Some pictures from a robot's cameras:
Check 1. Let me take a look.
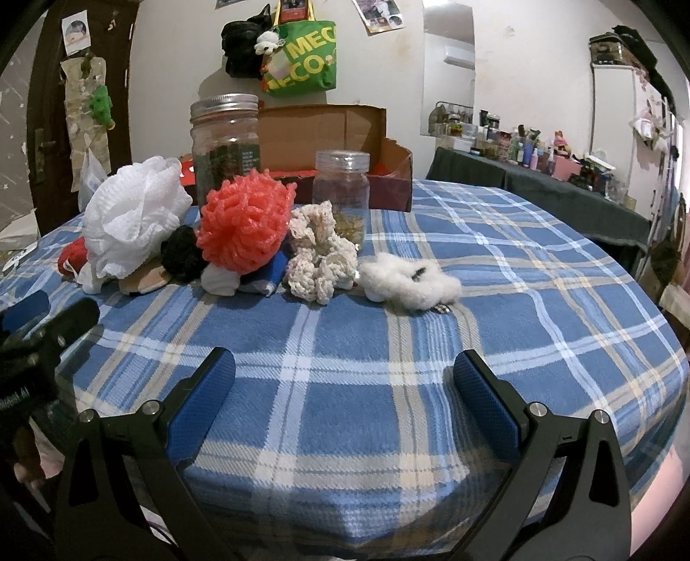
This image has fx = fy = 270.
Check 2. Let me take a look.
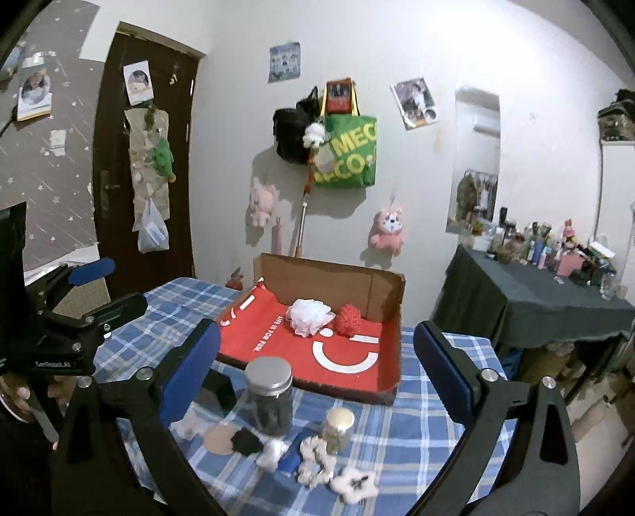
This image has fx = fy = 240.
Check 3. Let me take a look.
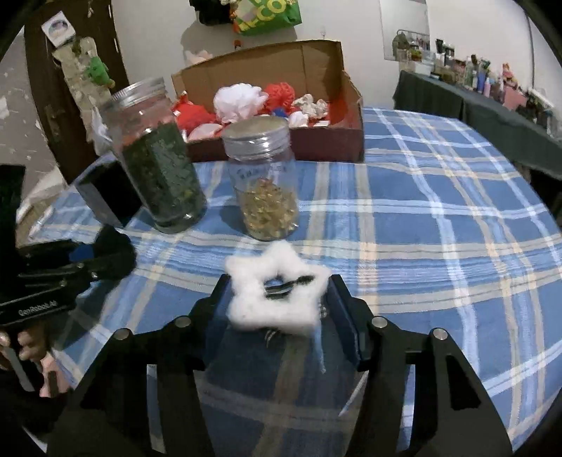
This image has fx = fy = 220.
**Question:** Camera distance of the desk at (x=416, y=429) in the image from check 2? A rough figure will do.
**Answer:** 0.29 m.

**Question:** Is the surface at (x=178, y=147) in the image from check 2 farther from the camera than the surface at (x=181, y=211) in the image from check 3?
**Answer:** Yes.

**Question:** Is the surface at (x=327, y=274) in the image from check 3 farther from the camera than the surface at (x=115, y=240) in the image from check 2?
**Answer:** No.

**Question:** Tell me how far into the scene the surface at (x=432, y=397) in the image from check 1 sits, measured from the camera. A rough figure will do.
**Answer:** 0.10 m.

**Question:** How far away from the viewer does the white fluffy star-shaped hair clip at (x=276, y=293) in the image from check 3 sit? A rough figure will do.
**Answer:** 0.11 m.

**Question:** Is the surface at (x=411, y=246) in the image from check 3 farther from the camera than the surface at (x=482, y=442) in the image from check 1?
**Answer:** Yes.

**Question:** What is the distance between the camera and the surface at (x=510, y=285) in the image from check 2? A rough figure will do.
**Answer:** 0.71 m.

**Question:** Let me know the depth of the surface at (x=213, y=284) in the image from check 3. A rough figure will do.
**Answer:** 0.13 m.

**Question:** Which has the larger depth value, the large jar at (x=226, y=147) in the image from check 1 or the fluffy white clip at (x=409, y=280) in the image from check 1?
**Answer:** The large jar.

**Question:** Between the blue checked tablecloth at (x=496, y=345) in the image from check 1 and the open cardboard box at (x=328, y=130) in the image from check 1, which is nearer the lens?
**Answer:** The blue checked tablecloth.

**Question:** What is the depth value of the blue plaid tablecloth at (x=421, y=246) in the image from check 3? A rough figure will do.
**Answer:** 0.13 m.

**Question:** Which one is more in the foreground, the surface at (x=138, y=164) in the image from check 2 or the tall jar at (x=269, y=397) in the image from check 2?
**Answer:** The tall jar at (x=269, y=397) in the image from check 2.

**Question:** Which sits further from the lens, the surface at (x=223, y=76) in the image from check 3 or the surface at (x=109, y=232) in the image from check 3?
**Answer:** The surface at (x=223, y=76) in the image from check 3.

